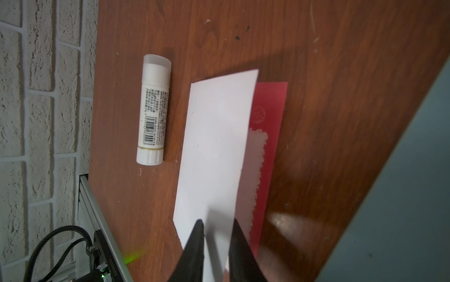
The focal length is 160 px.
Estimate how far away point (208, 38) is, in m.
0.128
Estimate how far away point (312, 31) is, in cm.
8.0
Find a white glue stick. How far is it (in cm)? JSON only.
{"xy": [157, 67], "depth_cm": 14.5}
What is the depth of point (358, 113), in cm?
6.9
